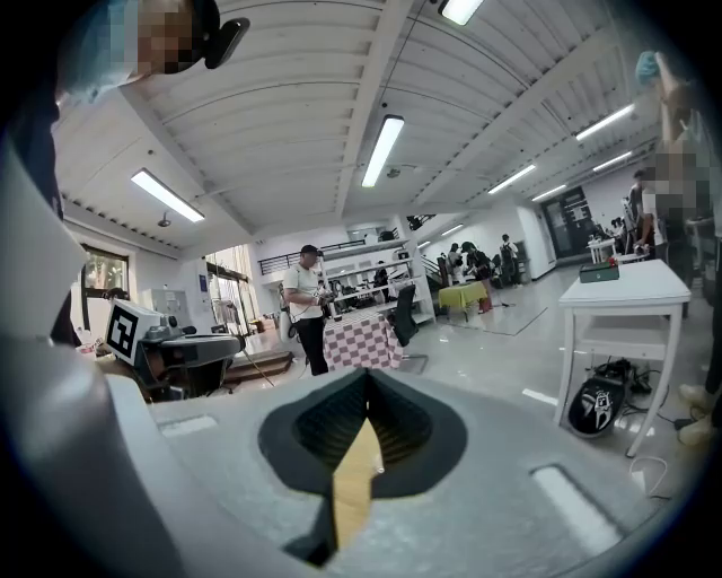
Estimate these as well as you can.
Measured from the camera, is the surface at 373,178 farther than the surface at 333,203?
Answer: No
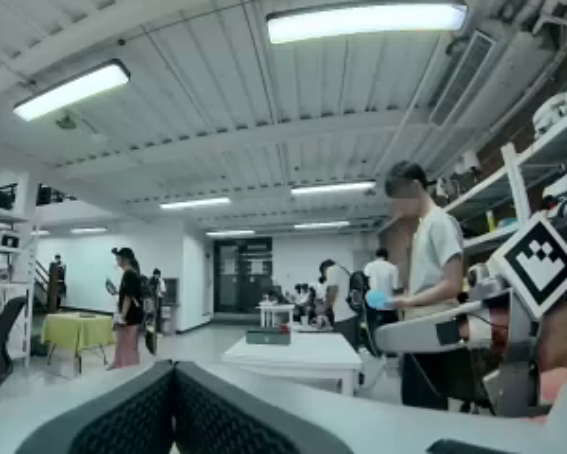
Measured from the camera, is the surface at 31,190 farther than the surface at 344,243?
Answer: No
